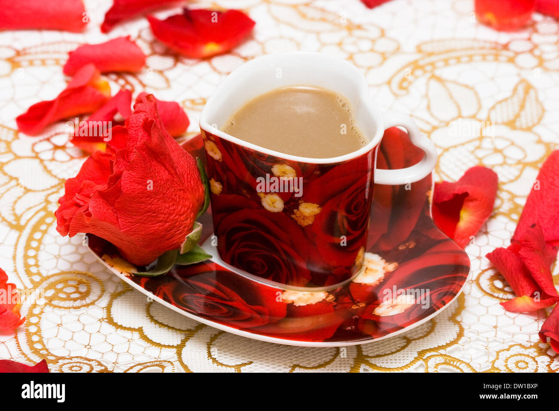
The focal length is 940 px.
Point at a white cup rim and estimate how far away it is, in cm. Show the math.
Pixel: (307, 65)
Edge pixels: (211, 95), (377, 107)
Size in the image = √((377 - 211)² + (107 - 95)²) = 166 px
Actual size ≈ 6.8 cm
Depth = focal length · actual size / size in the image = 940 · 6.8 / 166 = 38.5 cm
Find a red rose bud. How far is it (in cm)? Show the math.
Pixel: (136, 191)
Edge pixels: (102, 237), (171, 137)
Size in the image = √((171 - 102)² + (237 - 137)²) = 121 px
Actual size ≈ 4.6 cm
Depth = focal length · actual size / size in the image = 940 · 4.6 / 121 = 35.7 cm
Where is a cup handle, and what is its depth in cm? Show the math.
Pixel: (417, 141)
Edge pixels: (407, 183), (408, 115)
Size in the image = √((408 - 407)² + (183 - 115)²) = 68 px
Actual size ≈ 2.8 cm
Depth = focal length · actual size / size in the image = 940 · 2.8 / 68 = 38.7 cm
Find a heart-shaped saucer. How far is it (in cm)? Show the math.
Pixel: (329, 314)
Edge pixels: (125, 281), (463, 253)
Size in the image = √((463 - 125)² + (281 - 253)²) = 339 px
Actual size ≈ 13.6 cm
Depth = focal length · actual size / size in the image = 940 · 13.6 / 339 = 37.7 cm
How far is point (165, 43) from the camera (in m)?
0.51
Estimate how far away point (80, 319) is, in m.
0.39
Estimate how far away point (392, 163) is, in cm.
41.6
